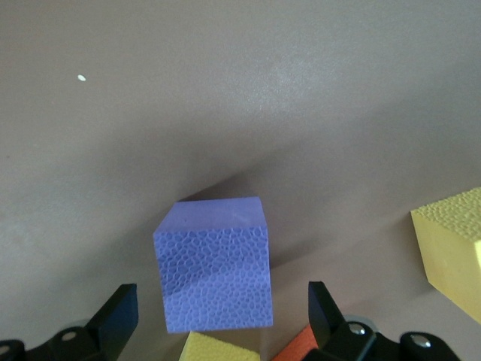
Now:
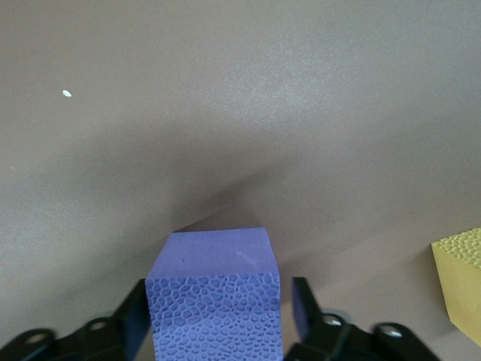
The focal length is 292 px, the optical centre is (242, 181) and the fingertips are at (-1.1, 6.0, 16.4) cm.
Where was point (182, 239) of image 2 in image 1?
[185, 206]
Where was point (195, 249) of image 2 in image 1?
[196, 212]
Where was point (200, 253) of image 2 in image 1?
[200, 215]
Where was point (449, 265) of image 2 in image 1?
[425, 229]
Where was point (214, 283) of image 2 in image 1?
[211, 236]
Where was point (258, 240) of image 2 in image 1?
[251, 205]
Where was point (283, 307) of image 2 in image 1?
[277, 269]
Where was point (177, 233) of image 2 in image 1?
[181, 202]
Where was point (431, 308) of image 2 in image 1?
[411, 269]
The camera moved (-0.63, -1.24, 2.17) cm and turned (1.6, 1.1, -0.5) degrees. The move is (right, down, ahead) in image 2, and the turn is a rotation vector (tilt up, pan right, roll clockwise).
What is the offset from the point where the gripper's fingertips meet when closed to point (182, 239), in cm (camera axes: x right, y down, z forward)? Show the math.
Match in image 1: (185, 206)
Lens distortion: small
Corrected for the turn = (185, 206) rotated by (-1.6, -1.1, 0.5) degrees = (179, 214)
Disparity in y = 214 − 239 = -25 px
Pixels from centre = 214 − 181 = 33 px
Depth = (focal length × move down − pixels from centre × move ahead) / disparity = (292 × (-1.24) − 33 × 2.17) / (-25) = (-362.08 − 71.61) / (-25) = -433.69 / (-25) = 17.3 cm
Right of the camera = (x − centre x) × depth / focal length = (182 − 242) × 17.3 / 292 = -3.6 cm
Down from the camera = (y − centre y) × depth / focal length = (239 − 181) × 17.3 / 292 = 3.4 cm
Offset = (right, down, depth) − fingertips = (-3.6, 3.4, 17.3) − (-1.1, 6.0, 16.4) = (-2.5, -2.6, 0.9) cm
If I closed now, would that point be between the fingertips? no
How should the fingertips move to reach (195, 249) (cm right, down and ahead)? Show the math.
Match in image 1: (196, 212)
Lens distortion: small
Corrected for the turn = (196, 212) rotated by (-1.6, -1.1, 0.5) degrees = (190, 220)
Disparity in y = 220 − 249 = -29 px
Pixels from centre = 220 − 181 = 39 px
Depth = (focal length × move down − pixels from centre × move ahead) / disparity = (292 × (-1.24) − 39 × 2.17) / (-29) = (-362.08 − 84.63) / (-29) = -446.71 / (-29) = 15.4 cm
Right of the camera = (x − centre x) × depth / focal length = (195 − 242) × 15.4 / 292 = -2.5 cm
Down from the camera = (y − centre y) × depth / focal length = (249 − 181) × 15.4 / 292 = 3.6 cm
Offset = (right, down, depth) − fingertips = (-2.5, 3.6, 15.4) − (-1.1, 6.0, 16.4) = (-1.4, -2.4, -1.0) cm
If I closed now, would that point be between the fingertips? no
